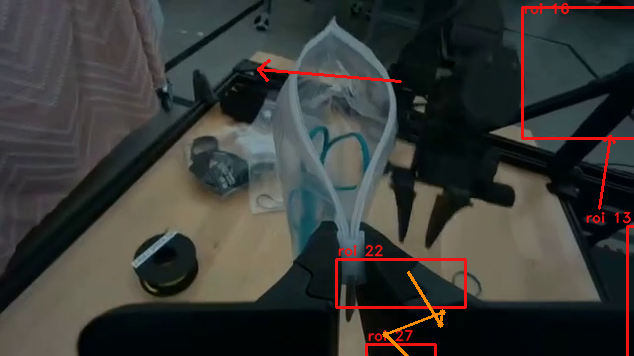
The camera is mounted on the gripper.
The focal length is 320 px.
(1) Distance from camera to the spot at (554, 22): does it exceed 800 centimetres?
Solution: no
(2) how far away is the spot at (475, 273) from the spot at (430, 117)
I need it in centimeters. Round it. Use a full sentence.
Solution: Going straight from the spot at (430, 117) to the spot at (475, 273) covers 25 centimetres.
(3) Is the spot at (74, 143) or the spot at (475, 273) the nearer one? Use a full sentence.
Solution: Of the spot at (74, 143) and the spot at (475, 273), the camera is closer to the spot at (475, 273).
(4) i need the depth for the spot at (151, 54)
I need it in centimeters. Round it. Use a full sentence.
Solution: The spot at (151, 54) is at a depth of 132 centimetres.
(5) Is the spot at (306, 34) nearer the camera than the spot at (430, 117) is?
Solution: no
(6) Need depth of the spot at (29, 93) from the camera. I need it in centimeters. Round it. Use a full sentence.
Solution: From the lens, the spot at (29, 93) is about 90 centimetres away.
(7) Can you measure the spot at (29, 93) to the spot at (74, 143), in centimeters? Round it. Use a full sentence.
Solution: The 3D distance between the spot at (29, 93) and the spot at (74, 143) comes to 23 centimetres.
